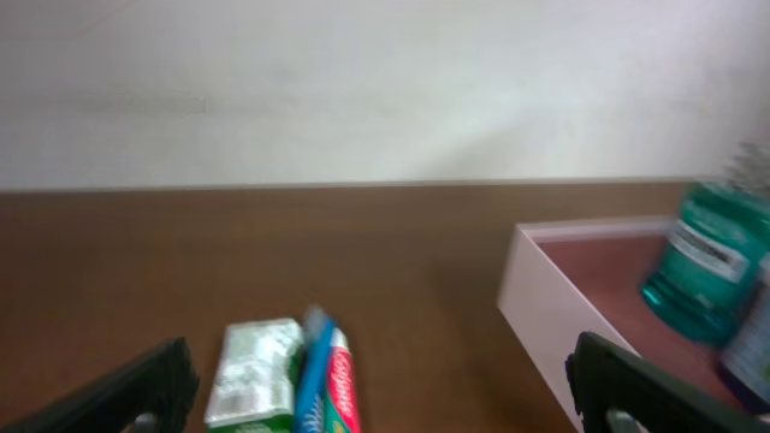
Input: left/right distance from the fingertips to the teal bottle located at (x=699, y=288)
[1] right: 27 cm
[2] left: 27 cm
Output: [1] right: 27 cm
Input: How far must I translate sideways so my jaws align with the toothpaste tube located at (x=341, y=410)?
[1] left: 3 cm
[2] right: 3 cm
Output: [1] left: 3 cm
Input: With 20 cm more along my pointing direction, would I still be short of the toothpaste tube located at (x=341, y=410)?
[1] Yes
[2] No
Output: [2] No
Input: Work out whether, in its camera frame, the gripper shifts up or down to point straight at the toothpaste tube located at (x=341, y=410).
[1] down
[2] up
Output: [1] down
Input: How far past the fingertips, in the pointing direction, is the teal bottle located at (x=699, y=288)?
[1] 21 cm
[2] 30 cm
[3] 10 cm
[4] 14 cm
Output: [1] 21 cm
